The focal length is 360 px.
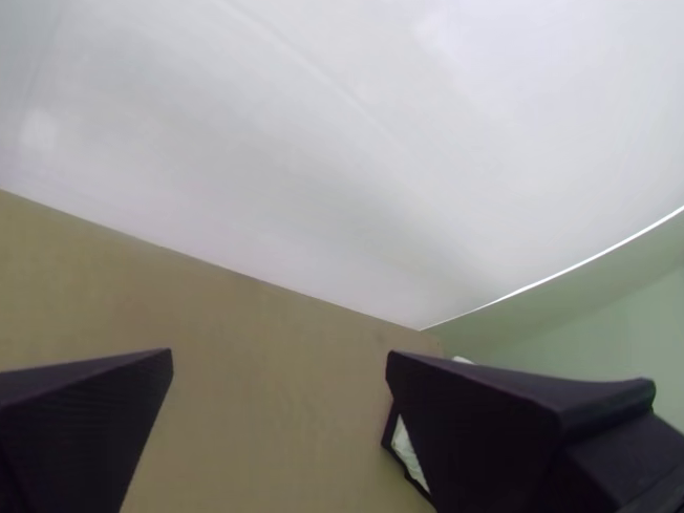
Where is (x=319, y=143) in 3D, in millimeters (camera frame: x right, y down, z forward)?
(-25, -143, 442)

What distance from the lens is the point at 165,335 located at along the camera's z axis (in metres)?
0.331

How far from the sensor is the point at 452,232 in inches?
27.25

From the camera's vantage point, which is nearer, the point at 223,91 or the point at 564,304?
the point at 223,91

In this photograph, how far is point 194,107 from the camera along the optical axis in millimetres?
352

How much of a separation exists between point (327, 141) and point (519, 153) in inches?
12.50

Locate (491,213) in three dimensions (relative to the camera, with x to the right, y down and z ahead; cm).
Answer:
(29.3, -8.3, 65.9)

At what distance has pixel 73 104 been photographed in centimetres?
29.3

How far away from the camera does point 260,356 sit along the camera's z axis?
1.392 ft

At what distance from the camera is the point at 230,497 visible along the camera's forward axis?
1.000 ft

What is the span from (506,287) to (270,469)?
908 mm

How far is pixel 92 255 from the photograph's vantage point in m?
0.297

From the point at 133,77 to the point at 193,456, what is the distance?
1.301ft

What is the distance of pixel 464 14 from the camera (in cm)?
30.8

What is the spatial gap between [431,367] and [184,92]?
36.9 cm

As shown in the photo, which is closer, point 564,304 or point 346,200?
point 346,200

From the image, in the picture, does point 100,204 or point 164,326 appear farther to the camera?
point 100,204

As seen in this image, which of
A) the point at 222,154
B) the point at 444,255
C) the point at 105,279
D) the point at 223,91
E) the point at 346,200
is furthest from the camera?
the point at 444,255

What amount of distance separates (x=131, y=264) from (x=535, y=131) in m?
0.577

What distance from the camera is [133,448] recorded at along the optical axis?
0.071 m

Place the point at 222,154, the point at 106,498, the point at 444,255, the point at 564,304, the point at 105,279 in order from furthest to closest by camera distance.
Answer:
the point at 564,304 → the point at 444,255 → the point at 222,154 → the point at 105,279 → the point at 106,498

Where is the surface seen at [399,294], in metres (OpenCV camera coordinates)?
(0.147, 0.094, 0.911)

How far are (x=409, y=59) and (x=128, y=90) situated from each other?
30.7cm
